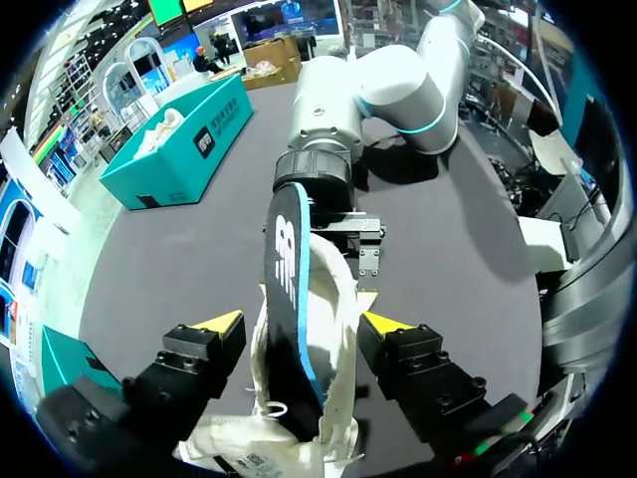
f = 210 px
the point at (372,136) z-depth (inches)	15.5
the point at (400,197) / the point at (308,119) distance (inches)	7.2
closer to viewer the point at (169,163) vs the point at (239,189)	point at (169,163)
the point at (400,197) depth estimate (inches)	11.9
more distant of the point at (256,101) / the point at (482,327)	point at (256,101)
the point at (308,119) distance to camera (inches)	8.6
